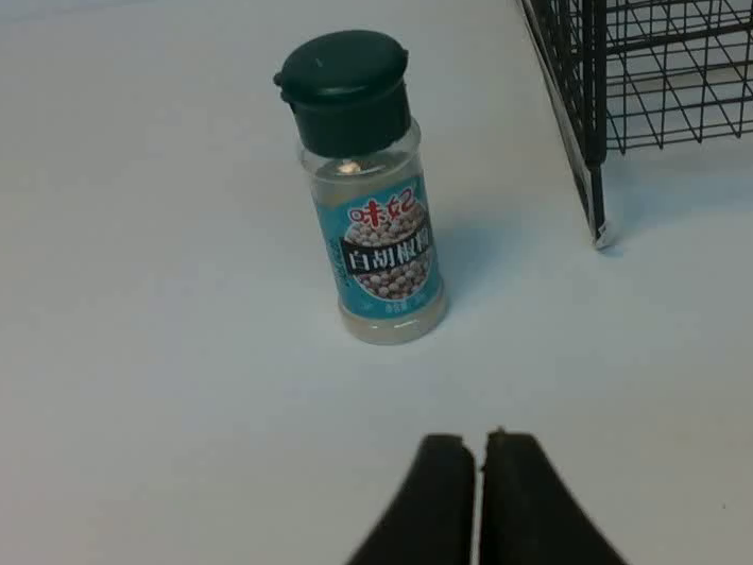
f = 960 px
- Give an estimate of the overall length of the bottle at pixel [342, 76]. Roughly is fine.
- approximately 103 millimetres
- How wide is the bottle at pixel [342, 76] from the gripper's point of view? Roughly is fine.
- approximately 35 millimetres
